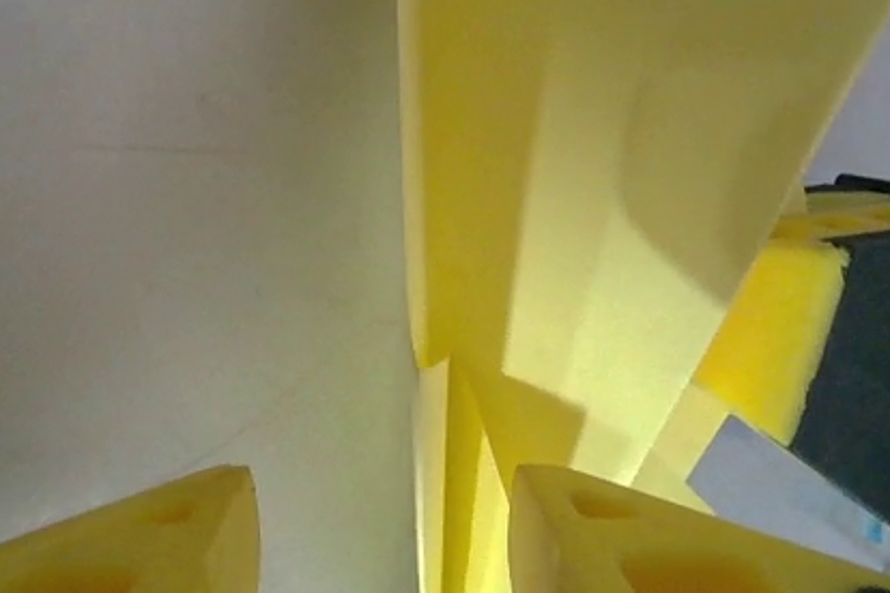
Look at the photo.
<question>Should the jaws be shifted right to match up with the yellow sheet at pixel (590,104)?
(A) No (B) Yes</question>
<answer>B</answer>
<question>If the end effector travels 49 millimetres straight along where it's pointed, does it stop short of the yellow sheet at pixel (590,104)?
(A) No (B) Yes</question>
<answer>A</answer>
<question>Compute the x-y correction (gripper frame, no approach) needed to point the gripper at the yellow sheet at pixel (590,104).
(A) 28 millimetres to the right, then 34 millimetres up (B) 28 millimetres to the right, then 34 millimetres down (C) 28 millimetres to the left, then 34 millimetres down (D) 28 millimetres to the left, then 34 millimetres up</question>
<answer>A</answer>
